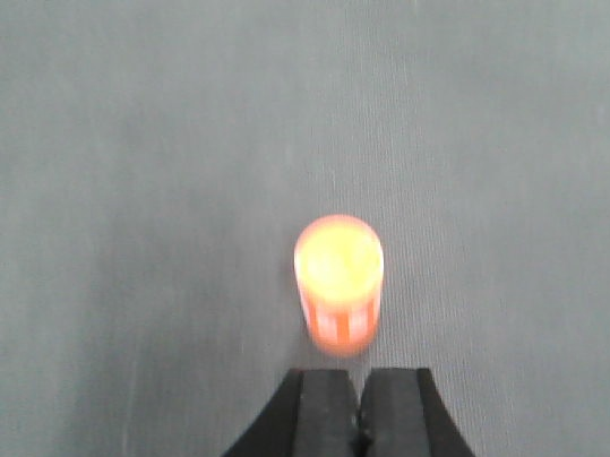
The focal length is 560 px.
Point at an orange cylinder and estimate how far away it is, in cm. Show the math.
Location: (337, 283)
Edge pixels: (298, 285), (381, 285)
Span in the image = 381 - 298 = 83 px
True span: about 4.1 cm
Distance from the camera = focal length * true span / span in the image = 560 * 4.1 / 83 = 27.7 cm
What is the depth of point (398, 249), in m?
0.369
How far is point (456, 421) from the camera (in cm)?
32.0
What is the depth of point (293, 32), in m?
0.456
